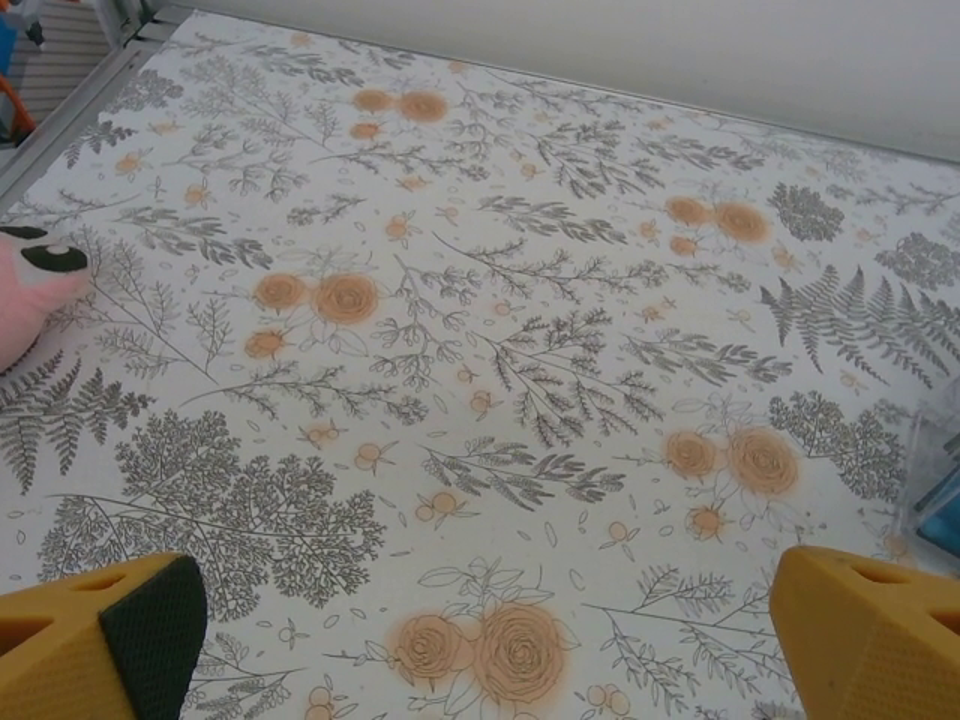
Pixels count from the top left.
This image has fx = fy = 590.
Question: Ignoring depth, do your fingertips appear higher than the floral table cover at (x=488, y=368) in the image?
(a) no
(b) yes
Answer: (a) no

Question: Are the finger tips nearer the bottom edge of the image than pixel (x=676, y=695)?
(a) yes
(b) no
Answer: (b) no

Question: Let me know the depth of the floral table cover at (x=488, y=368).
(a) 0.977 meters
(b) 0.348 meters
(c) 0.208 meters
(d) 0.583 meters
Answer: (b) 0.348 meters

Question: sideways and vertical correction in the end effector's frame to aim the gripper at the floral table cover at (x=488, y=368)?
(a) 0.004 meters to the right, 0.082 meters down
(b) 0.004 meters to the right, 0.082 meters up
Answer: (a) 0.004 meters to the right, 0.082 meters down

